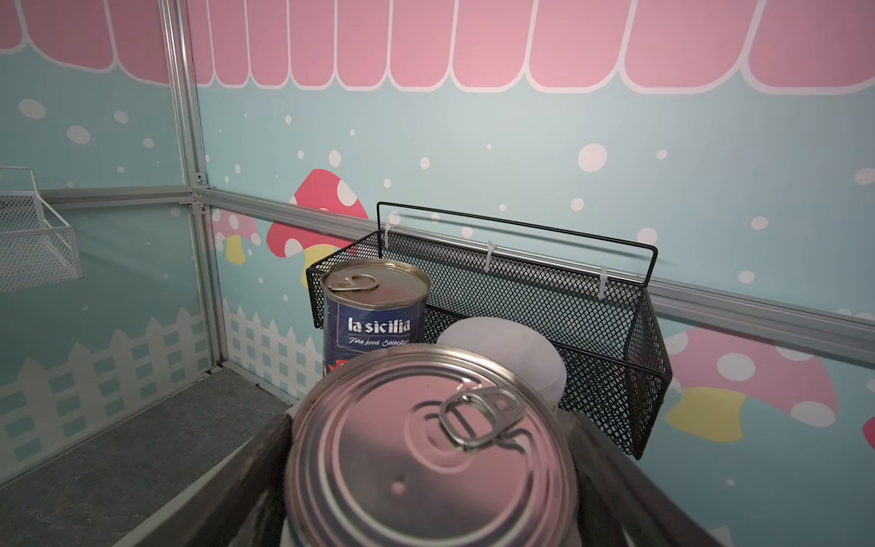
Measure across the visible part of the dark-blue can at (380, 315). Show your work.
True size ≈ 6.2 cm
Opposite edges: (324, 317), (424, 314)
Size in the image = √((424 - 324)² + (317 - 314)²) = 100 px
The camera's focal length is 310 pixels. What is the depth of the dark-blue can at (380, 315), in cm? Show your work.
Depth = focal length · true size / size in the image = 310 · 6.2 / 100 = 19.2 cm
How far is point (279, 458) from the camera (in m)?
0.084
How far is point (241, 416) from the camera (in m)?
0.658
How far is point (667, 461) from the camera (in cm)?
40.1
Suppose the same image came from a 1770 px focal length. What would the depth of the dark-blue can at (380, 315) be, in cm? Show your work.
Depth = focal length · true size / size in the image = 1770 · 6.2 / 100 = 109.7 cm
